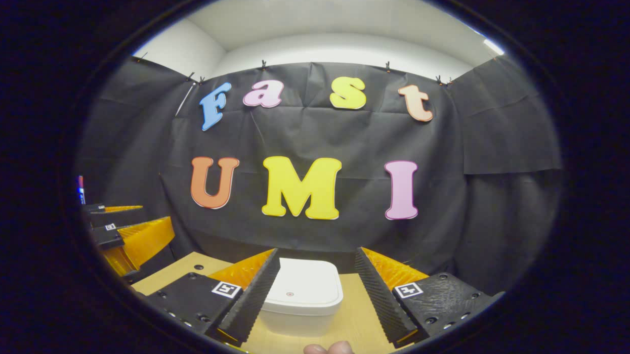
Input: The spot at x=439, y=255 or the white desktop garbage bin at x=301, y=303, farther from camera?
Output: the spot at x=439, y=255
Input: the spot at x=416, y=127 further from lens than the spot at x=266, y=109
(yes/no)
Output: no
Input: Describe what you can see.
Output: Through a round fisheye view, I see my two gripper jaws on either side of a white rounded container on a light wooden surface. Behind it hangs a black cloth with colourful letters reading 'Fast UMI'. Another device with orange parts is at the left, and fingertips show at the bottom edge.
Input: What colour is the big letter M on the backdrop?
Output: The letter M is yellow.
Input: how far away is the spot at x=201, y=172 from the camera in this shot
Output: around 0.731 metres
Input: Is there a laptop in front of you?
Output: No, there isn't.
